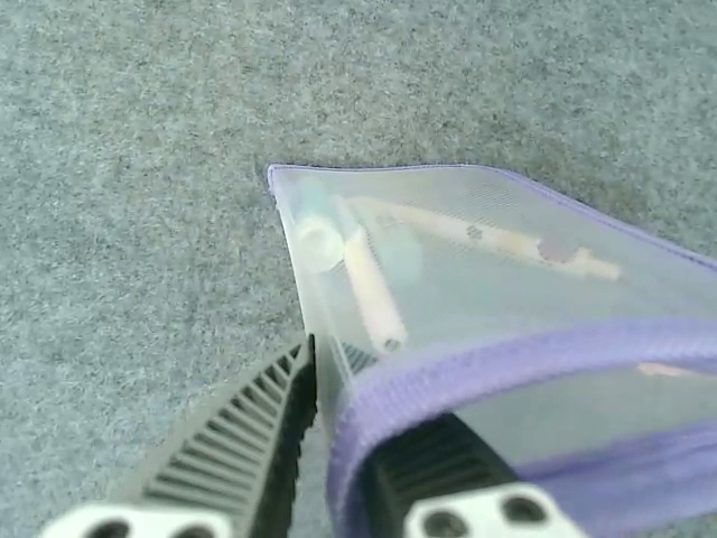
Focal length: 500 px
What's the distance to the spot at (344, 122) from the camera position? Round it.
~11 in

How far is the spot at (63, 175) away from the spot at (344, 122)? Round it.
~6 in

If you measured from the camera, would the spot at (674, 62) or the spot at (141, 428) be closer?
the spot at (141, 428)

